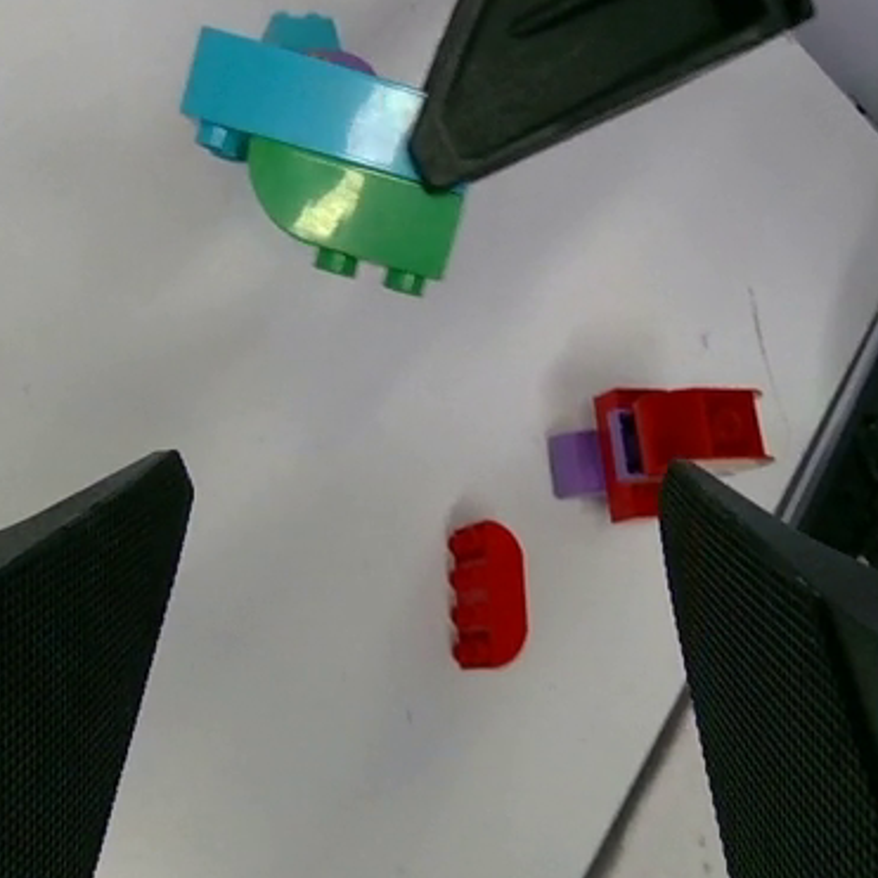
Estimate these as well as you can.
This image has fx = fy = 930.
Question: Would a person carrying the green lego @ (341, 207) over to the red lego @ (488, 609) have to move it toward the right or the left side of the photo?
Answer: Right.

Question: In the picture, does the path from the green lego @ (341, 207) to the red lego @ (488, 609) go down or up?
Answer: Down.

Question: Okay, so there's the red lego @ (488, 609). Is the green lego @ (341, 207) closer to the camera than that, or farther?
Answer: Closer.

